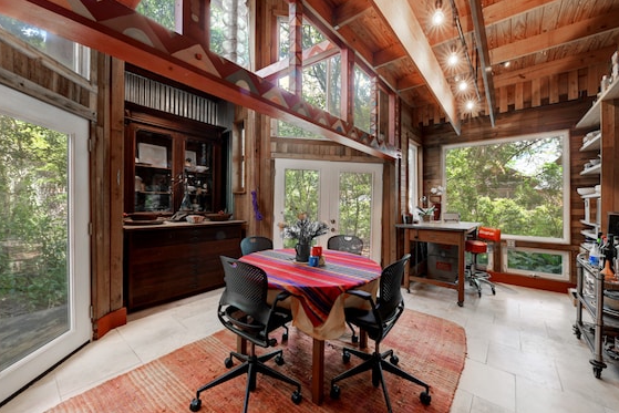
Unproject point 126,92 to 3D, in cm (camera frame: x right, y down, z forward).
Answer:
(-243, -152, 332)

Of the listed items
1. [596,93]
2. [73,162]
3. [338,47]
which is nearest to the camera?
[73,162]

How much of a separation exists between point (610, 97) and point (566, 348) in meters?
2.44

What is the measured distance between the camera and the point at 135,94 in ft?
11.2

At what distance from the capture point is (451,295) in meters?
3.72

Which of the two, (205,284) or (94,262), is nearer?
(94,262)

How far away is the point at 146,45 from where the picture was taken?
1240mm

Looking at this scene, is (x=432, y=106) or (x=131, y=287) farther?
(x=432, y=106)

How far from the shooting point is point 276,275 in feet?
6.10

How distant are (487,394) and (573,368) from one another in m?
0.94

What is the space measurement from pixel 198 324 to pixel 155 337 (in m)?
0.40

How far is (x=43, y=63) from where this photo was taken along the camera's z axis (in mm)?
1864

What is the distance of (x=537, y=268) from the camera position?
3.91 metres

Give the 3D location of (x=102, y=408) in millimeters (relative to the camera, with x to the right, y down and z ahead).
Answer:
(-1321, 1282, 1652)

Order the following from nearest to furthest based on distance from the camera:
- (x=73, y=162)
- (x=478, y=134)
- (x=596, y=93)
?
1. (x=73, y=162)
2. (x=596, y=93)
3. (x=478, y=134)

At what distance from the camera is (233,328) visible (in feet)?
5.55

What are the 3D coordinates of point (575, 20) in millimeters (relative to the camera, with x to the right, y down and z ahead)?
(2799, -1964, 2554)

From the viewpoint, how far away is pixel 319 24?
7.86 feet

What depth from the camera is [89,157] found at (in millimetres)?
2300

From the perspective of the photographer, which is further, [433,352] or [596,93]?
[596,93]

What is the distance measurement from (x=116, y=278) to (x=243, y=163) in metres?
2.22

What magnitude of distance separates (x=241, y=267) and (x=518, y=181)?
4.70 meters

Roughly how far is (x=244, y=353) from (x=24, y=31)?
289 cm
